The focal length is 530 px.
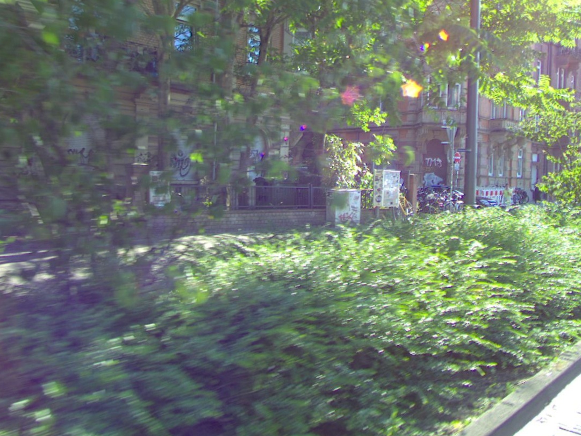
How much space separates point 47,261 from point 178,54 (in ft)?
19.1

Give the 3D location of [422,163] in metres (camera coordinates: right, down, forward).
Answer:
(7.91, -3.30, 34.09)

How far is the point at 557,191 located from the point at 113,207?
1146cm

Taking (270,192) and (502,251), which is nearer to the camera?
(502,251)

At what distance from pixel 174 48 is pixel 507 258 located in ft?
13.8

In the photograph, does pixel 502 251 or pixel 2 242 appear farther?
pixel 502 251

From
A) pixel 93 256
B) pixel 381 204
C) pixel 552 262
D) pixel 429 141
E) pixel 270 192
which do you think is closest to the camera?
pixel 552 262

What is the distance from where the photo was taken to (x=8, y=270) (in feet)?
22.1

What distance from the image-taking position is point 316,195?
1528cm

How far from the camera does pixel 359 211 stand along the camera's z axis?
15.4 meters

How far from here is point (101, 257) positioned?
8108mm

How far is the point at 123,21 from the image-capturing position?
7.85ft

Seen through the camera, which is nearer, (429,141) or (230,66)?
(230,66)

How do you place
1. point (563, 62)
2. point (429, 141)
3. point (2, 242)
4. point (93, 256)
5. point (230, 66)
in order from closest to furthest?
1. point (2, 242)
2. point (93, 256)
3. point (230, 66)
4. point (429, 141)
5. point (563, 62)

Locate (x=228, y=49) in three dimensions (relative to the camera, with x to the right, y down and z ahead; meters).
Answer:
(-0.32, -0.83, 2.68)

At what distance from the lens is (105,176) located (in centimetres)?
326

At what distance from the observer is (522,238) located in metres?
7.07

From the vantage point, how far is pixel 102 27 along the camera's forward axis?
288 centimetres

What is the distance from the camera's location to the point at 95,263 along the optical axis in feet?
25.1

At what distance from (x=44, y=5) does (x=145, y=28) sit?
0.74 metres

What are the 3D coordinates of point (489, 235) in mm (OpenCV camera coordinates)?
(2107, 162, 6170)

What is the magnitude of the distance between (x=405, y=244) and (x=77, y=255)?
5.39 metres

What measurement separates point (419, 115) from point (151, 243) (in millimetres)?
26900
